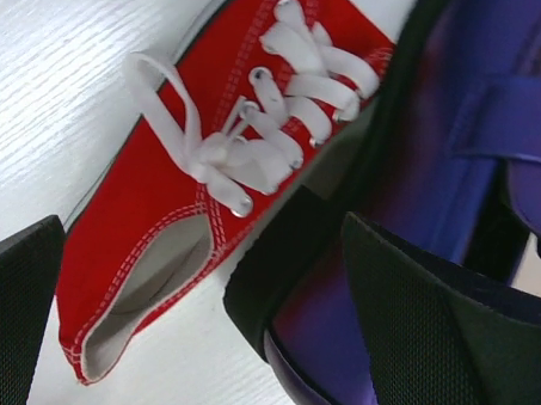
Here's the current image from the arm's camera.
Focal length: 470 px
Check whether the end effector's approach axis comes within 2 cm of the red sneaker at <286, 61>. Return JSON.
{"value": false}
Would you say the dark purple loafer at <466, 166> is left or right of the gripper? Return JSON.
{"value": "right"}
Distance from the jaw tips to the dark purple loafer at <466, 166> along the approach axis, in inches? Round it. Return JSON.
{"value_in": 1}
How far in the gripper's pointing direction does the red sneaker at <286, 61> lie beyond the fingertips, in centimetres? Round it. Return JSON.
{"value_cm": 9}
